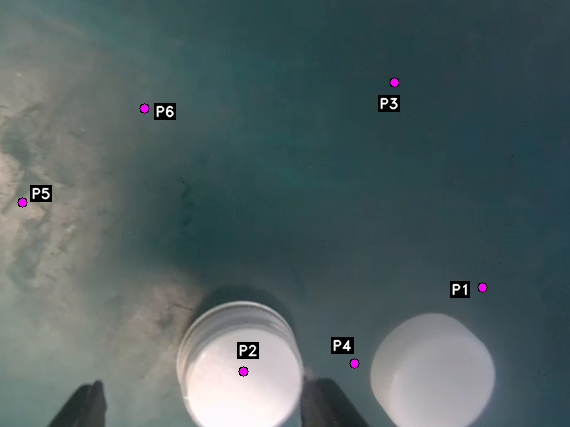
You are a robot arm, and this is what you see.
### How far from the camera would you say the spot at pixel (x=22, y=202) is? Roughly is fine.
~11 centimeters

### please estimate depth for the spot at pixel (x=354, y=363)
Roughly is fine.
~16 centimeters

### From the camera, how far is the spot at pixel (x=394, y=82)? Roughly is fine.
~13 centimeters

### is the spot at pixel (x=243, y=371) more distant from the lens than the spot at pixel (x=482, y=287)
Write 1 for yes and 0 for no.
0

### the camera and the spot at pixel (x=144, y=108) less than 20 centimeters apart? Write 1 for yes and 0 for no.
1

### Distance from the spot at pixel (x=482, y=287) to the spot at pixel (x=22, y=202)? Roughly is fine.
~16 centimeters

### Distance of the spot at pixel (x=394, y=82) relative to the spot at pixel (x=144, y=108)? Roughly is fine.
~8 centimeters

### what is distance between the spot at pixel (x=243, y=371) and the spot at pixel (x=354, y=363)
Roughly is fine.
~5 centimeters

